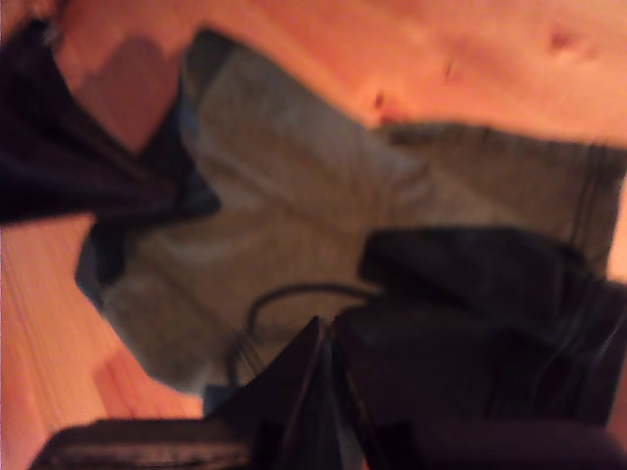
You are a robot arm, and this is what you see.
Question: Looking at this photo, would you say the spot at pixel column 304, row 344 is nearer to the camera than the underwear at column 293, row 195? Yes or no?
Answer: Yes.

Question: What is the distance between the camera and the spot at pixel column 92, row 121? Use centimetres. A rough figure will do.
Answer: About 21 centimetres from the camera.

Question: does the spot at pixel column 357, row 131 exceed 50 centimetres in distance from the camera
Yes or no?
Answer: No.

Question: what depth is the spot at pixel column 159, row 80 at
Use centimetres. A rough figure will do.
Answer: Depth: 34 centimetres.

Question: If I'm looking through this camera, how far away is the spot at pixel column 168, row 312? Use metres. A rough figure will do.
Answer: About 0.26 metres.

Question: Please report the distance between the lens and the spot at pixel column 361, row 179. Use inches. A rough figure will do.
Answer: Looks like 10 inches.

